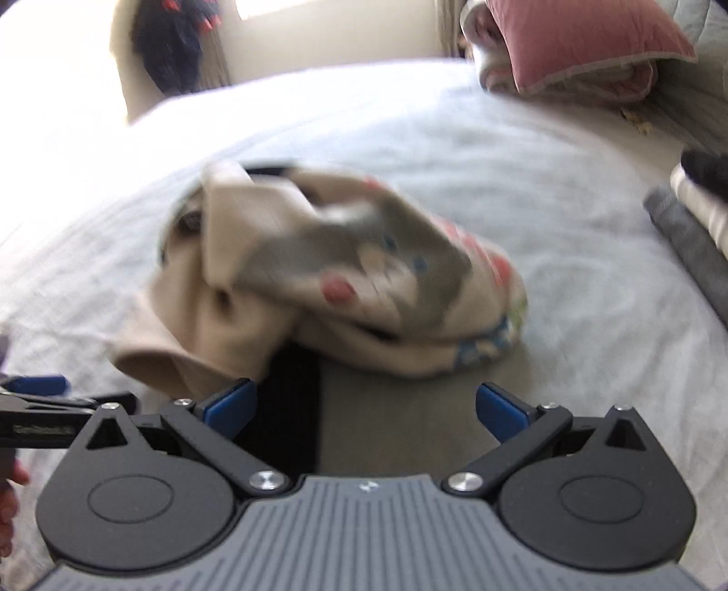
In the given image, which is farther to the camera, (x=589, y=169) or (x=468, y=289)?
(x=589, y=169)

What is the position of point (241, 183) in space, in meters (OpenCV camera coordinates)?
(-0.069, -0.066, 0.171)

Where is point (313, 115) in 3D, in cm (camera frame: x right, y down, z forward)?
(-11.1, -39.1, 62.8)

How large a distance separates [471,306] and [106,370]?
28.6 centimetres

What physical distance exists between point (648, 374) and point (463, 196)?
0.241 metres

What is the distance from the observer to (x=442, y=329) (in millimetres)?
167

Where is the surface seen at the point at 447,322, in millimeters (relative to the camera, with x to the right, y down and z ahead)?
(41, 10, 167)

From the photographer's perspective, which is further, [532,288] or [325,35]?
[325,35]

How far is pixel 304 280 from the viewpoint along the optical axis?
0.150 metres

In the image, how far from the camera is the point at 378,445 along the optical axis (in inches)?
6.52

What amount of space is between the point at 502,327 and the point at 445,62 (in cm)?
131.7

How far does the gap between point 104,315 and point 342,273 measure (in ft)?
0.918

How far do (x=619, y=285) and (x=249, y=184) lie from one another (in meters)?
0.277

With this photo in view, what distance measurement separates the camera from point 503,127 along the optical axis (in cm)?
46.2

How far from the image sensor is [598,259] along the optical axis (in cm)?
24.1

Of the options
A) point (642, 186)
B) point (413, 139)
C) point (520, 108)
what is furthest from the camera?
point (520, 108)

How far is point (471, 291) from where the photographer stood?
0.172 meters

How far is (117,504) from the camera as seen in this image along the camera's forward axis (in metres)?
0.041

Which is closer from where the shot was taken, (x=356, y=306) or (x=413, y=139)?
(x=356, y=306)

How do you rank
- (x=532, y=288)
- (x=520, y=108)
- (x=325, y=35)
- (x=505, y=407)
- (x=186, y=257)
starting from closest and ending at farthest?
(x=505, y=407) < (x=186, y=257) < (x=532, y=288) < (x=520, y=108) < (x=325, y=35)

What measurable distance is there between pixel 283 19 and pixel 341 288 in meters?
2.613

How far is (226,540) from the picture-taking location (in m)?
0.041

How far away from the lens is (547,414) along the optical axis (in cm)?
8.2
